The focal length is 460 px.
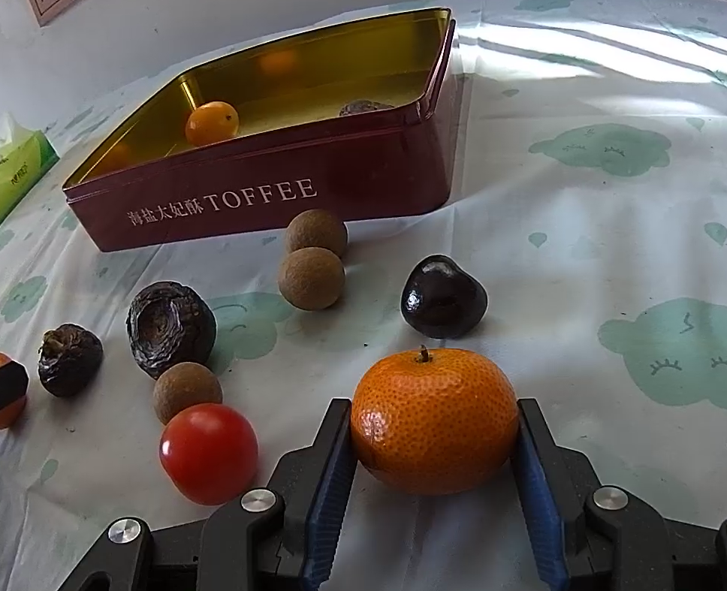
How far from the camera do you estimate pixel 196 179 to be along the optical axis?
210 millimetres

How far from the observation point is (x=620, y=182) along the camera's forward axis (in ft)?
0.584

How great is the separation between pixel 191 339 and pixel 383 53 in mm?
256

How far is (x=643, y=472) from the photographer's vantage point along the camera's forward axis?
100mm

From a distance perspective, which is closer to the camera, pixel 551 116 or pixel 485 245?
pixel 485 245

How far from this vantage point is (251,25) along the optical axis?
2.208 ft

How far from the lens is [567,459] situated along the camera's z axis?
8.7 centimetres

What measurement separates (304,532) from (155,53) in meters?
0.941

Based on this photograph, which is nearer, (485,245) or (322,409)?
(322,409)

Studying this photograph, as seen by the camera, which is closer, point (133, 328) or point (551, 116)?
point (133, 328)

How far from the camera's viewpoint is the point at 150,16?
691mm

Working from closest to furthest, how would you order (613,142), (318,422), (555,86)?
(318,422), (613,142), (555,86)

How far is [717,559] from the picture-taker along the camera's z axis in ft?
0.172

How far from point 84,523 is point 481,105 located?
29.5cm

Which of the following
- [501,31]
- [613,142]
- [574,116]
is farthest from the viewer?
[501,31]

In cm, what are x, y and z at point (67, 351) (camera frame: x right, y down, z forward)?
(-13.7, 2.5, 18.0)

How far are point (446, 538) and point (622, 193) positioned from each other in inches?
6.13

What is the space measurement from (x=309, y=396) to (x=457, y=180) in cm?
12.2

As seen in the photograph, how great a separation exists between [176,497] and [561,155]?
0.718 feet

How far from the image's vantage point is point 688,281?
135 millimetres

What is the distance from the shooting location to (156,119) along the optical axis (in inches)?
12.82

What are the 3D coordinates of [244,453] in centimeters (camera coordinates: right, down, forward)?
(-3.6, 4.5, 12.7)

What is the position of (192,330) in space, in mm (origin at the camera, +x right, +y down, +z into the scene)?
(-63, 12, 161)
